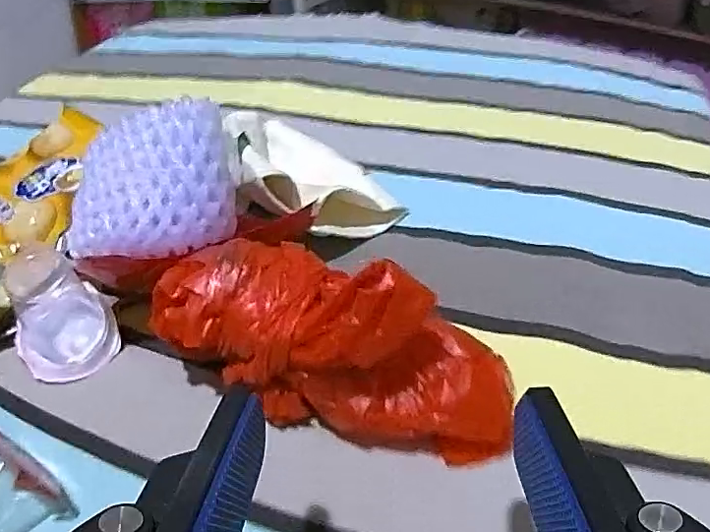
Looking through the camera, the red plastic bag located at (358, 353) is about 16.4 cm away.
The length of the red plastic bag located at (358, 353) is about 11.7 cm.
